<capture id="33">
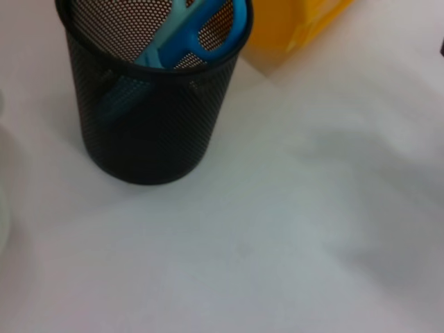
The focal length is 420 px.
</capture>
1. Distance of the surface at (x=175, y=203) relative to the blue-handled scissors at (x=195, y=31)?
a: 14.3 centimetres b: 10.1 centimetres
b
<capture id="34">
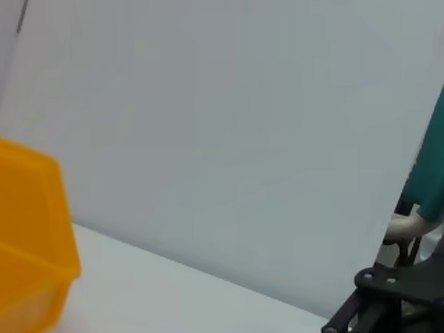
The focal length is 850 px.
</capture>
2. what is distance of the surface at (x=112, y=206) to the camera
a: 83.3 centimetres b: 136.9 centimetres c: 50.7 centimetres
a
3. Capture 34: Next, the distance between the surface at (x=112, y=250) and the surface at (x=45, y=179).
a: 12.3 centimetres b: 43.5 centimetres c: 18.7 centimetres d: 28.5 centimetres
d
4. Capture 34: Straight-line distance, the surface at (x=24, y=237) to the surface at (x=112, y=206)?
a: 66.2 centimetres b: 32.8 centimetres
b
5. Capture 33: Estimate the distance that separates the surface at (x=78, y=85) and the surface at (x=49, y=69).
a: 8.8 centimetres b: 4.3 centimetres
a
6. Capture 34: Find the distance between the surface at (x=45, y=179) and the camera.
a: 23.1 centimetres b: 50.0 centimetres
b
